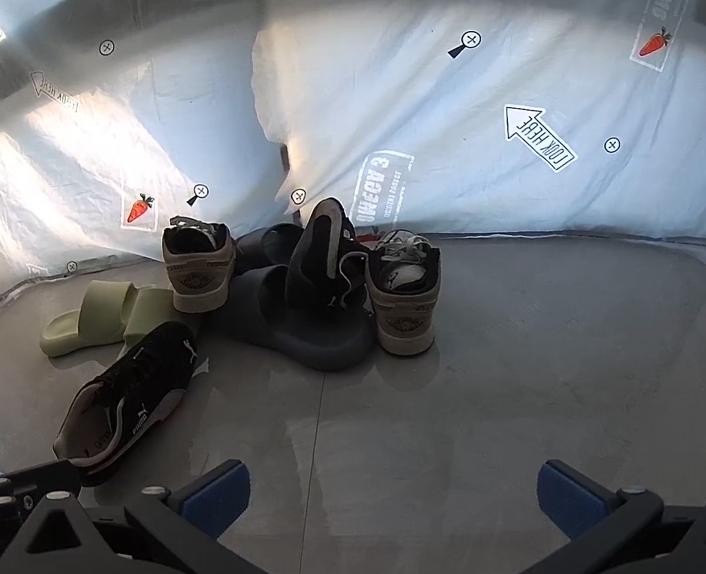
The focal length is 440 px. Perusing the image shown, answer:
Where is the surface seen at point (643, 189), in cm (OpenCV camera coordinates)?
(51.9, -20.0, 65.8)

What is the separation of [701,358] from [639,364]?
0.116 metres

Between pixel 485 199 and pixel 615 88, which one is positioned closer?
pixel 615 88

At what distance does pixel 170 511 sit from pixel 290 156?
68.8 cm

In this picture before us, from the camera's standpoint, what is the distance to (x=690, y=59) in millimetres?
494

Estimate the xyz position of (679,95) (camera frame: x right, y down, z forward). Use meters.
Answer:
(0.535, -0.359, 0.540)

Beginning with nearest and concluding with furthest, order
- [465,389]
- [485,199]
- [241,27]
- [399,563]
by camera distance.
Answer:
[399,563] → [465,389] → [241,27] → [485,199]

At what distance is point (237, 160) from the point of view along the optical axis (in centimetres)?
71.6

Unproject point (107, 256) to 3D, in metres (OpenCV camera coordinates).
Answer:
(-0.532, -0.083, 0.842)

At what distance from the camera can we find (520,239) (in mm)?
756

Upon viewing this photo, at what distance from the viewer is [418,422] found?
46.3 centimetres

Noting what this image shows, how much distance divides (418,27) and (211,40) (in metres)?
0.310

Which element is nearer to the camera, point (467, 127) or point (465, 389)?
point (465, 389)

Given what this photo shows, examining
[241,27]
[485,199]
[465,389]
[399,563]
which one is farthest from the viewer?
[485,199]

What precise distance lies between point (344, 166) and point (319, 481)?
499mm

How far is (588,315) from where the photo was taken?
573mm

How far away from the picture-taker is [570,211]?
2.315ft

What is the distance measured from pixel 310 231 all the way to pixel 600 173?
49.9 centimetres

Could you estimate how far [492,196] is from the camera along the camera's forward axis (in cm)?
71.3

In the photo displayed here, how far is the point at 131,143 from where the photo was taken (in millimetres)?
686

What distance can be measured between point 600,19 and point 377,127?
40.1 cm

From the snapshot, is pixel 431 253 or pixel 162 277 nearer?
pixel 431 253

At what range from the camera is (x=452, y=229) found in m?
0.763
